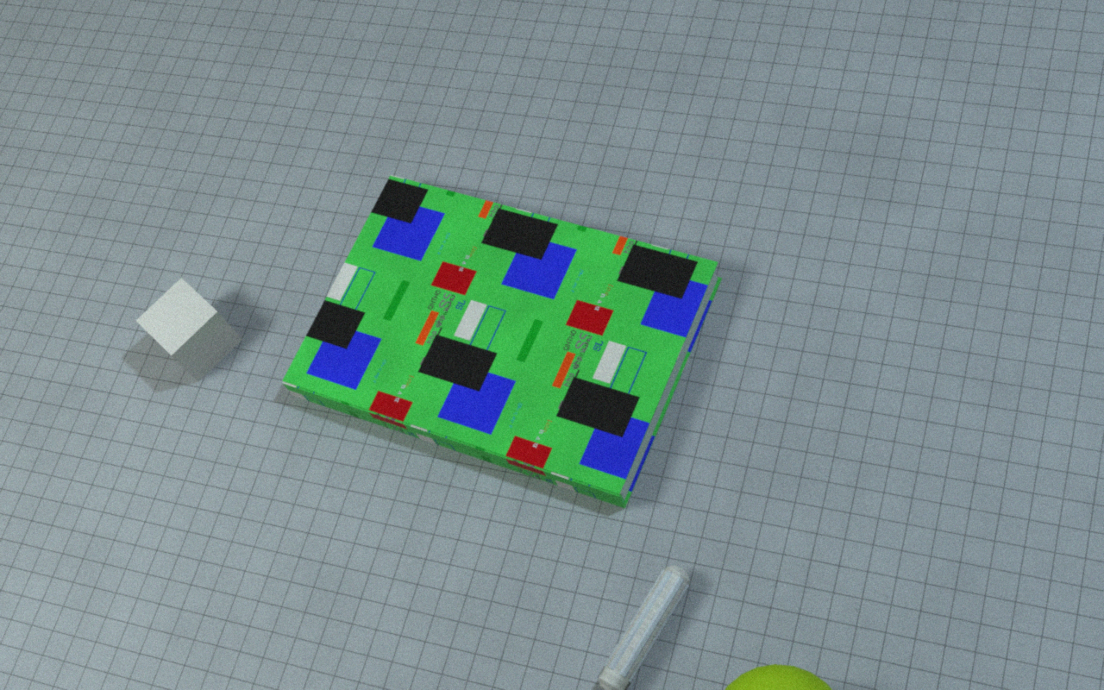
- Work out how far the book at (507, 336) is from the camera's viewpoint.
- 33.6 inches
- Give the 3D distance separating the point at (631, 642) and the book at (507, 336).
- 7.7 inches
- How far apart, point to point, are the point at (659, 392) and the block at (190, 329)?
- 11.4 inches
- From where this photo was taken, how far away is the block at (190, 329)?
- 34.8 inches
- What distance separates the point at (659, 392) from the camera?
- 32.1 inches
